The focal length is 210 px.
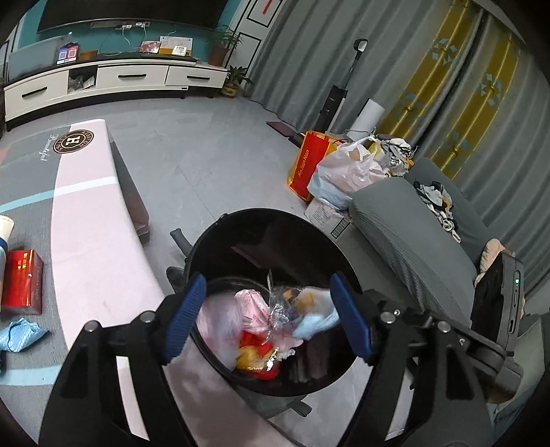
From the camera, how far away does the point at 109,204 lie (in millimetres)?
194

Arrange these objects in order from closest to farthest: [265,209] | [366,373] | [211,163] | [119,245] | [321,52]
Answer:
[119,245]
[265,209]
[366,373]
[211,163]
[321,52]

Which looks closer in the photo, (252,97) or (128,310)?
(128,310)

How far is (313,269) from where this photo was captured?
12.50 inches

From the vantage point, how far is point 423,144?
1.199m

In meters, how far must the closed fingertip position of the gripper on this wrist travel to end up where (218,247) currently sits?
0.128

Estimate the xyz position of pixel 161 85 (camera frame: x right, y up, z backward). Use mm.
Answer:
(-870, 1124, -1313)

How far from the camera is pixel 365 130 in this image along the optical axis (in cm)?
136.9

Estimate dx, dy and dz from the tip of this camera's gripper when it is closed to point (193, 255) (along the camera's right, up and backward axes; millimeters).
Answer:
(-68, 4, -54)

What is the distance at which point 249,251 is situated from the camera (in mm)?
299

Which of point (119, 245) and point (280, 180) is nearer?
point (119, 245)

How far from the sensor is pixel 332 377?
6.35 inches

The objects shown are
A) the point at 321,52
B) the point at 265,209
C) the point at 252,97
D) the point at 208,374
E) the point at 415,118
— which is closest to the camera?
the point at 208,374

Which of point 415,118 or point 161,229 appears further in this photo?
point 415,118

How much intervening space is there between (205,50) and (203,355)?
2.307 metres

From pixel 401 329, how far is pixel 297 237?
0.791 ft

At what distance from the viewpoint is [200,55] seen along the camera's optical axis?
4.971 feet

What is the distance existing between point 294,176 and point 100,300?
3.612ft

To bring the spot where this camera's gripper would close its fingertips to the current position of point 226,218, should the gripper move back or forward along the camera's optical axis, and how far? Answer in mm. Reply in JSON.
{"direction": "forward", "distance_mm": 97}

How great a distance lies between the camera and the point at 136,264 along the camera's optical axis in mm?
168

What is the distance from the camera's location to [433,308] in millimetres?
428

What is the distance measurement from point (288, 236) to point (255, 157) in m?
1.074

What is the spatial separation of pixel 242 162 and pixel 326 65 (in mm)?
1385

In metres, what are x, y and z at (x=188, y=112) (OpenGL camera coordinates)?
(-0.609, 0.846, -1.406)

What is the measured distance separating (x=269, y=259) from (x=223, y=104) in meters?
1.953

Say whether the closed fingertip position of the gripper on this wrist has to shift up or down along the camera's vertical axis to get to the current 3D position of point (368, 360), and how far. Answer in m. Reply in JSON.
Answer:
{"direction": "down", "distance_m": 0.018}

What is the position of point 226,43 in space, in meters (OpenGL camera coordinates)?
(-0.394, 1.749, -1.492)
